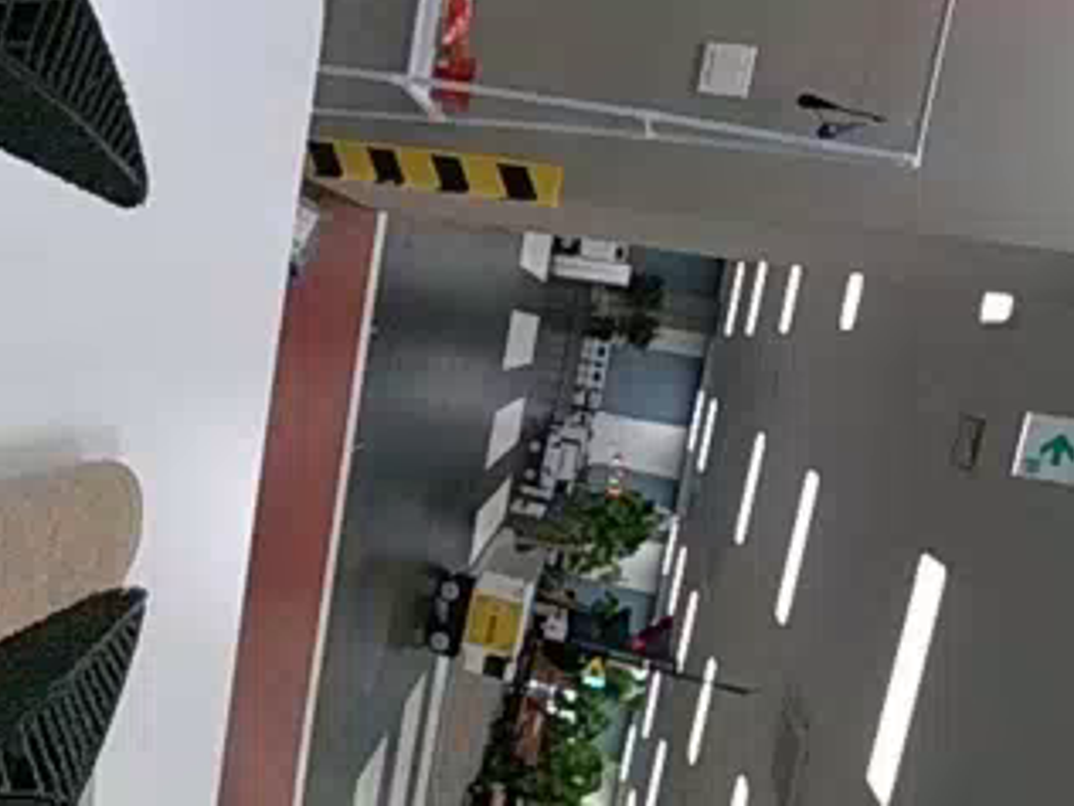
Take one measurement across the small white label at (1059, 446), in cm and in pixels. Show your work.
Physical span: about 20.7 cm
Opposite edges: (1054, 480), (1064, 420)
Span in pixels = sqrt((1064 - 1054)^2 + (480 - 420)^2) = 61 px
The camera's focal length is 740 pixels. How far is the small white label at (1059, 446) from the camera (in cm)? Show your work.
Distance from the camera = focal length * physical span / span in pixels = 740 * 20.7 / 61 = 251.1 cm
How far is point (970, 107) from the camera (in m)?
1.675
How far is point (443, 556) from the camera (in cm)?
556.3
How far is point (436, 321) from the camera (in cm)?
415.9
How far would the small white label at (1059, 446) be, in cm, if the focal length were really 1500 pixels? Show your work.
Distance from the camera = focal length * physical span / span in pixels = 1500 * 20.7 / 61 = 509.0 cm
